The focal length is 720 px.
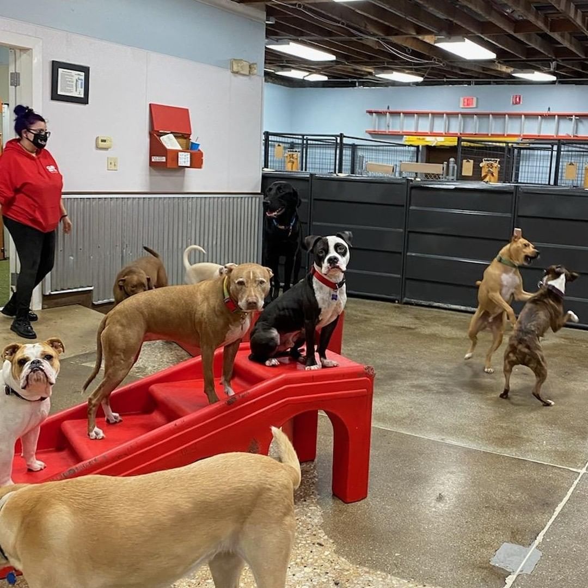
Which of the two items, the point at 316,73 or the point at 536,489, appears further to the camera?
the point at 316,73

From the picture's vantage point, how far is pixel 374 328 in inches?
287

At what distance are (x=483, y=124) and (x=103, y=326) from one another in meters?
14.8

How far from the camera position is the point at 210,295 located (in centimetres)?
314

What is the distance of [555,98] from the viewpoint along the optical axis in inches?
615

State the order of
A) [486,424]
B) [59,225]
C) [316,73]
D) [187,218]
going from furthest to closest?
[316,73] → [187,218] → [59,225] → [486,424]

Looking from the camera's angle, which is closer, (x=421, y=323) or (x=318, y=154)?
(x=421, y=323)

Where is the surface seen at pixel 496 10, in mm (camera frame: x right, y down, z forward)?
(2510, -3514, 8945)

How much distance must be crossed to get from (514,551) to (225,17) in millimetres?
6896

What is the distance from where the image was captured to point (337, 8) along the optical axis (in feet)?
29.7

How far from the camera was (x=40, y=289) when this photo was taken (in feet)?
21.5

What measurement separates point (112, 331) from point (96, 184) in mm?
4263

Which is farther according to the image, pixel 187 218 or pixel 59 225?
pixel 187 218

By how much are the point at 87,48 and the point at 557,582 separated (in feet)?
19.5

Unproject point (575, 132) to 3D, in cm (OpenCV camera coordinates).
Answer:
(606, -348, 1558)

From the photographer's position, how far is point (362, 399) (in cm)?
342

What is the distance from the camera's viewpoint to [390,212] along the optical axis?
28.3ft

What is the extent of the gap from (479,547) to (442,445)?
115 centimetres

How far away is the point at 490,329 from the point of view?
614 cm

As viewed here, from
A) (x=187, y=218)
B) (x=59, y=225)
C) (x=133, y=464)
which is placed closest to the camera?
(x=133, y=464)

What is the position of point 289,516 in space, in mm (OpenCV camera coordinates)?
(-12, 655, 2125)

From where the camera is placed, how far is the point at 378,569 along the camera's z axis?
285 centimetres

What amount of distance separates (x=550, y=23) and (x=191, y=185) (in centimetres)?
534
